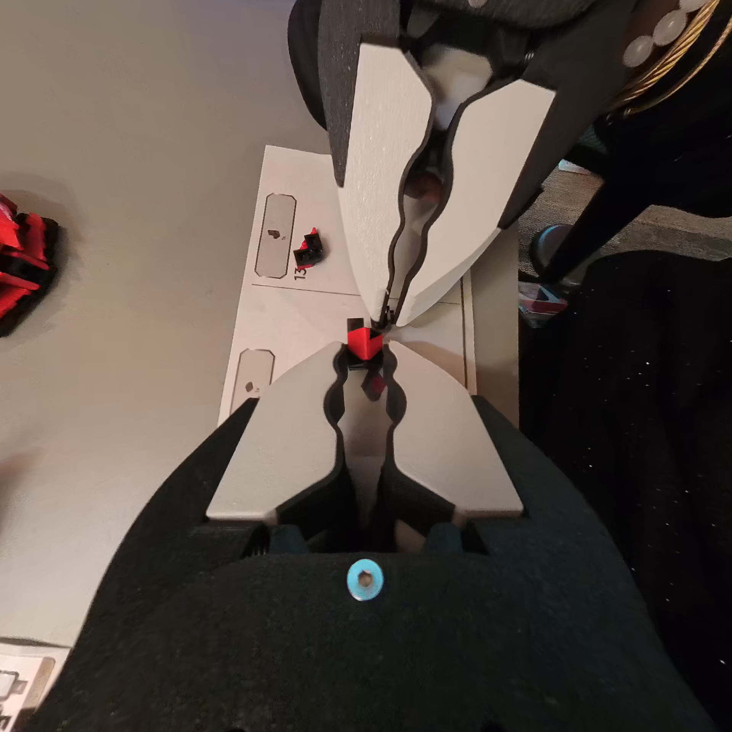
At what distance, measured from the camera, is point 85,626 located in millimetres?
48

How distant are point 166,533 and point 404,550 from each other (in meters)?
0.109

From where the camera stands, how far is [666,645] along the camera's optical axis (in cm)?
14.7

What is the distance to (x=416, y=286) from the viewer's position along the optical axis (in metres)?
0.126

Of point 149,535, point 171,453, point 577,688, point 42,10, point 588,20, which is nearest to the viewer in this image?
point 577,688

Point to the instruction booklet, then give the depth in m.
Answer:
(301,317), 0.162 m

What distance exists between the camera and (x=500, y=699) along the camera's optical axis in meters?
0.038

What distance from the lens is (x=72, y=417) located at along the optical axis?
5.48 inches

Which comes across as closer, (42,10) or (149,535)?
(149,535)

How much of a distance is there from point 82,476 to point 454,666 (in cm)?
16.4

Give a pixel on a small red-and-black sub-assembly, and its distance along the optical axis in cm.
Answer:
(362, 346), 13.3 cm

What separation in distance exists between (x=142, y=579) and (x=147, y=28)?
31.1 cm

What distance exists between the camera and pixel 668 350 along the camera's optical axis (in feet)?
0.616

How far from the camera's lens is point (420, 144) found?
0.106m

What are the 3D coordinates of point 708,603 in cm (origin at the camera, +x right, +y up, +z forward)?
(15.8, -10.9, 14.2)

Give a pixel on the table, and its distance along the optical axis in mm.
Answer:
(138, 119), 181 mm

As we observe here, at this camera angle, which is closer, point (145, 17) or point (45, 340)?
point (45, 340)

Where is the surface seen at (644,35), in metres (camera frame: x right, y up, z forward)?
(0.119, 0.141, 0.131)

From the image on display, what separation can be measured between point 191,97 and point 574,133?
21.7 cm

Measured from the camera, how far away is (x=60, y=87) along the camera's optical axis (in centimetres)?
18.1
